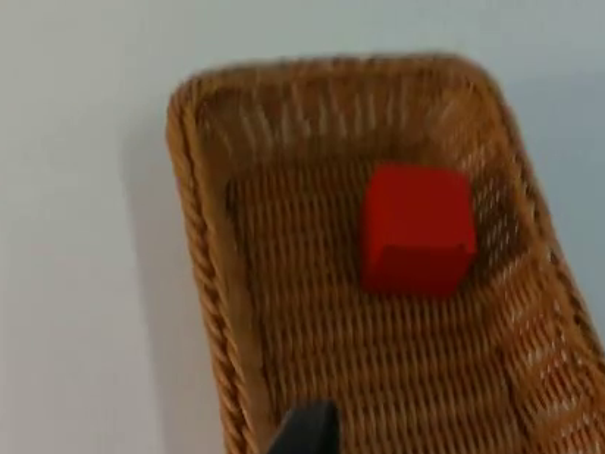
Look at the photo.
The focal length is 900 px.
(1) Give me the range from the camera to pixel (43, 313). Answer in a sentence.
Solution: Pixel (43, 313) sits 471 millimetres from the camera.
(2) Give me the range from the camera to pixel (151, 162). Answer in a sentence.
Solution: Pixel (151, 162) sits 528 millimetres from the camera.
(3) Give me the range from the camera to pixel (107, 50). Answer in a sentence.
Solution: Pixel (107, 50) sits 568 millimetres from the camera.
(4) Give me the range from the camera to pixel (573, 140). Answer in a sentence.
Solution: Pixel (573, 140) sits 585 millimetres from the camera.
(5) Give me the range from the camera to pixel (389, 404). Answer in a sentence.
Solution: Pixel (389, 404) sits 455 millimetres from the camera.
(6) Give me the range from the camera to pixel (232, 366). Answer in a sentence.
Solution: Pixel (232, 366) sits 400 millimetres from the camera.
